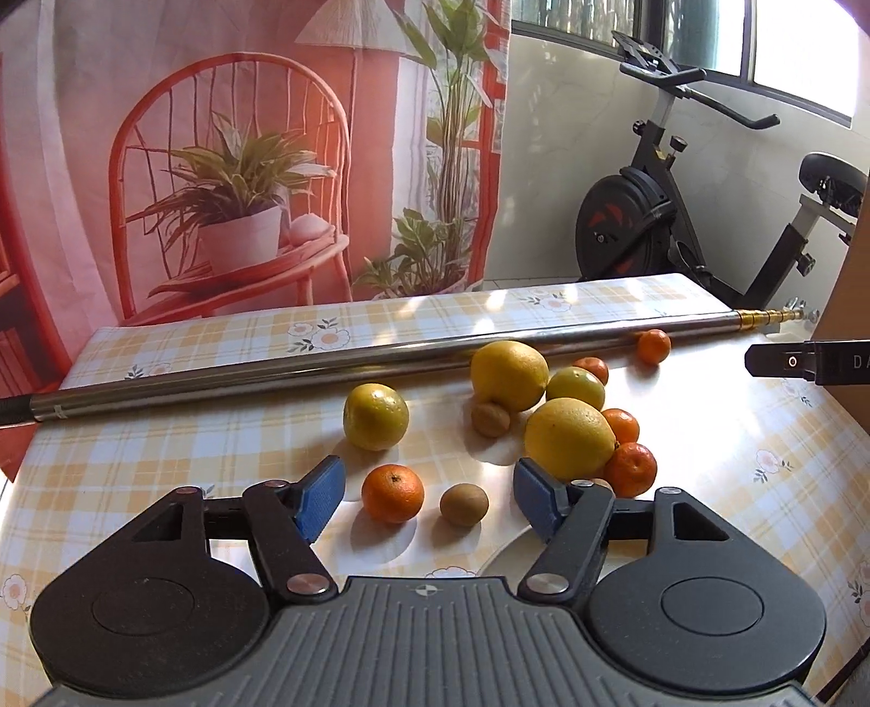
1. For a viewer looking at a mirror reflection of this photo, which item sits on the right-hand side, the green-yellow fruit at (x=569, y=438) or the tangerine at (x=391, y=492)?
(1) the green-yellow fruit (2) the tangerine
(2)
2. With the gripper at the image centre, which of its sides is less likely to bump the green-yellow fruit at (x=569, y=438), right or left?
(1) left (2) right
(1)
